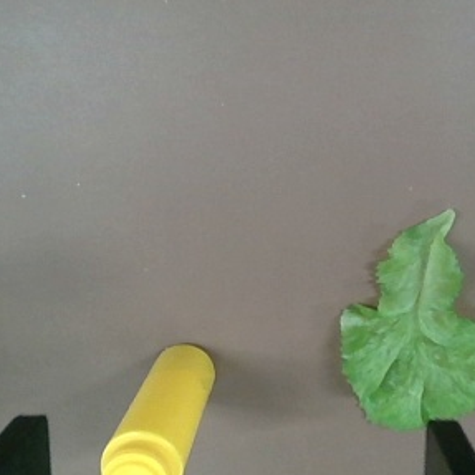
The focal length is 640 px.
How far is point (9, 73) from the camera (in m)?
0.46
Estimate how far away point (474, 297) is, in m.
0.48
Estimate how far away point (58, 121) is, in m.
0.46
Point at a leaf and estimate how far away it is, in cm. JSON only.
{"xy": [419, 363], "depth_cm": 47.7}
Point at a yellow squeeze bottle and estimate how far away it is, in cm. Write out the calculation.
Position in the image: (146, 454)
Opposite edges: (101, 459), (183, 468)
Apparent span = √((183 − 101)² + (468 − 459)²) = 82 px
Physical span ≈ 4.7 cm
Distance from the camera = focal length × physical span ÷ apparent span = 640 × 4.7 ÷ 82 = 36.7 cm
